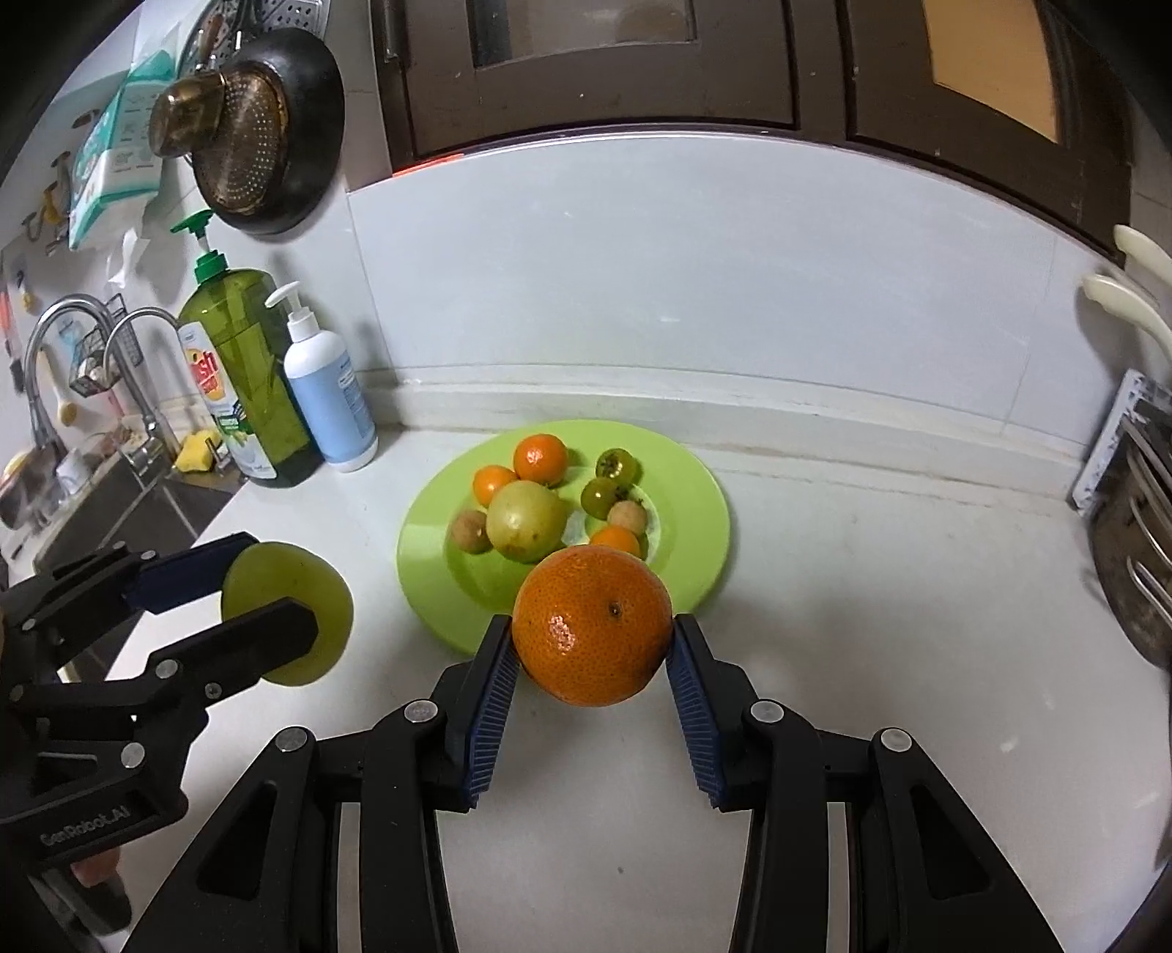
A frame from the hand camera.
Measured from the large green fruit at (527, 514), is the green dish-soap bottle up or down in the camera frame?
up
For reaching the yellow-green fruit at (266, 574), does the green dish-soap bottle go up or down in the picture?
down
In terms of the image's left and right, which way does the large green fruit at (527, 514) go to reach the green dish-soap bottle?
left
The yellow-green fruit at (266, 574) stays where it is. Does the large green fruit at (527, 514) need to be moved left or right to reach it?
left
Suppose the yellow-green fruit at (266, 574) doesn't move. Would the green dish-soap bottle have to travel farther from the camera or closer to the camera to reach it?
closer
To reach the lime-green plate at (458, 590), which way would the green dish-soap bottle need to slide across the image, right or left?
right
